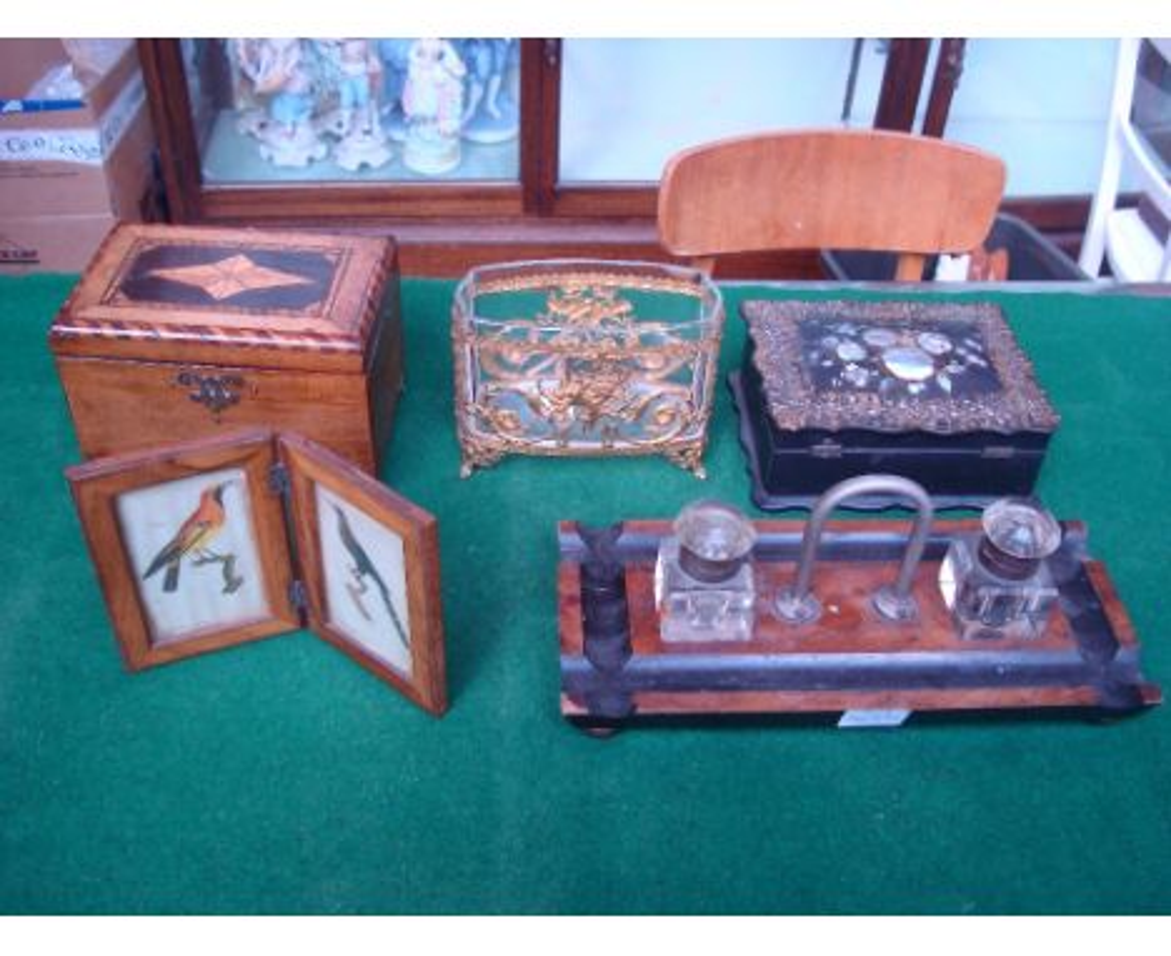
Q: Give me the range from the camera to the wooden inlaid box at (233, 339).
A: 117.4 centimetres
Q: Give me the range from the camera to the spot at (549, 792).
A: 108.7 centimetres
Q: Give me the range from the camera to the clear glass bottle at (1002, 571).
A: 110.9 centimetres
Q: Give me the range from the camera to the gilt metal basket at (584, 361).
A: 122.0 centimetres
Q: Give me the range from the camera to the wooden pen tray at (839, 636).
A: 111.8 centimetres
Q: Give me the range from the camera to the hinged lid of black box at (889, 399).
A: 122.1 centimetres
